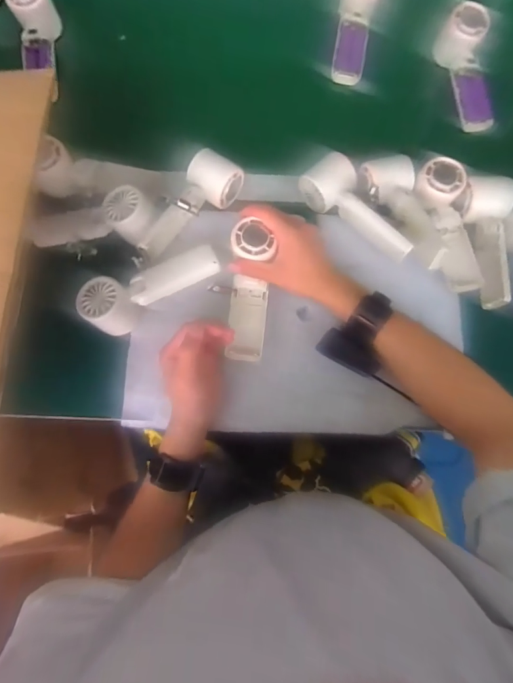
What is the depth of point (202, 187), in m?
0.43
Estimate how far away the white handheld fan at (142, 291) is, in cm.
43.8
